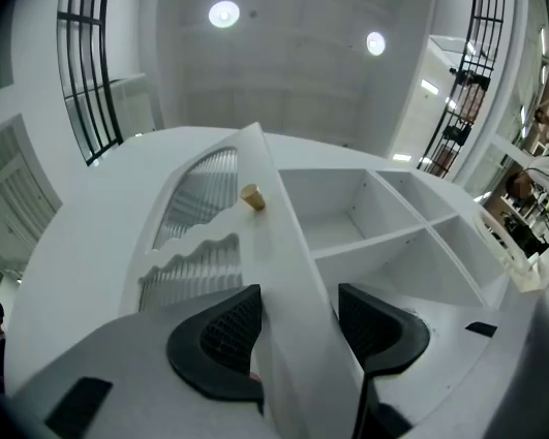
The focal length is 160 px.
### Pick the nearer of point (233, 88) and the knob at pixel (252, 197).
knob at pixel (252, 197)

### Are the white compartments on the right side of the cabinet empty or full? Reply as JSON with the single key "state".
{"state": "empty"}

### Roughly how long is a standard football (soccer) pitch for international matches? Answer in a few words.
About 105 metres

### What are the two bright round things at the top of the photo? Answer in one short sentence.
They are ceiling lights.

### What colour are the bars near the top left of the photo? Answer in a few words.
Black

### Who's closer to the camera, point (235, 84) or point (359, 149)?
point (235, 84)

